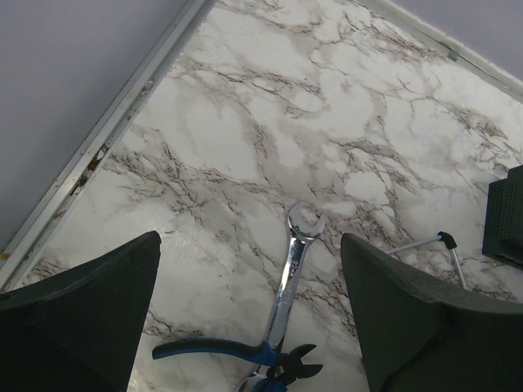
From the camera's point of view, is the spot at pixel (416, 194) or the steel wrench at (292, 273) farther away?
spot at pixel (416, 194)
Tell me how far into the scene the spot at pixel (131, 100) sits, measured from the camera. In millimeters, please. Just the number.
359
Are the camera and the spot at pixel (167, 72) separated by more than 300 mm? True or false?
True.
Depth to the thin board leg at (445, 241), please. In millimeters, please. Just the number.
386
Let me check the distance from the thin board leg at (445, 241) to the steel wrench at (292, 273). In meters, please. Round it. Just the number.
0.20
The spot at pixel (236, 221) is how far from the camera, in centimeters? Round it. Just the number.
34
